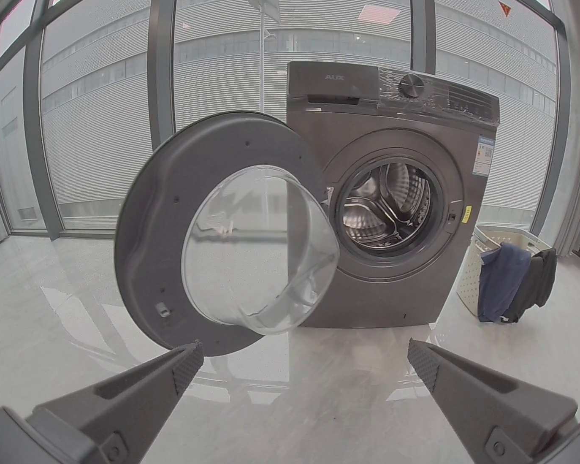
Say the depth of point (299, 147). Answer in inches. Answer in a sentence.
Relative to the camera, point (299, 147) sits at a depth of 15.5 in.

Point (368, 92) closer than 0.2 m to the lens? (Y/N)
N

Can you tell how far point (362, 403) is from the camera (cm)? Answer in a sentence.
The camera sees point (362, 403) at a depth of 50.3 cm.

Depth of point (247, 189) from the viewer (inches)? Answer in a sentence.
Along the camera's viewing axis, point (247, 189) is 12.2 in out.

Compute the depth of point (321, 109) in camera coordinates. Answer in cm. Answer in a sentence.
From the lens, point (321, 109) is about 46.8 cm away.

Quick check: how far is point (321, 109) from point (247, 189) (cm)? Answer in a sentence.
A straight line from point (321, 109) to point (247, 189) would be 30.5 cm long.

